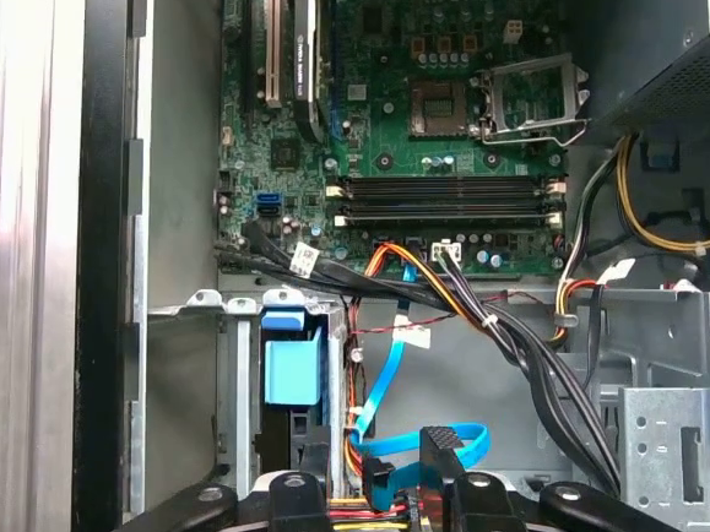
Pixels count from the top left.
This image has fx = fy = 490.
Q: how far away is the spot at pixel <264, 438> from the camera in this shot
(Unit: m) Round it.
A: 0.21 m.
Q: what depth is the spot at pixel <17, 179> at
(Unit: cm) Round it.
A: 39 cm.
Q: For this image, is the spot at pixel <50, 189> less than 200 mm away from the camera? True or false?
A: False.
